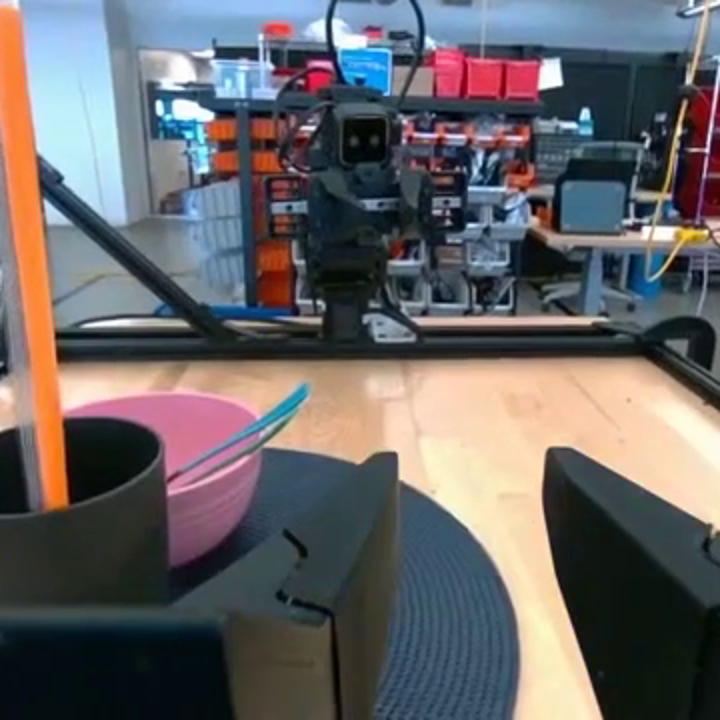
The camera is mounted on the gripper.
> Is the black cup located at (x=81, y=553) left or right of the robot hand?
[a] right [b] left
b
> Is the thin orange stick located at (x=47, y=403) left or right of the robot hand?
[a] right [b] left
b
> Along the gripper frame's vertical axis, how far is the black cup located at (x=81, y=553) from where the gripper points?
[a] 3.0 inches down [b] 3.0 inches up
a
> How much more must the gripper move forward for its fingers to be level with the thin orange stick located at (x=47, y=403)?
[a] 5.6 inches [b] 2.9 inches
b
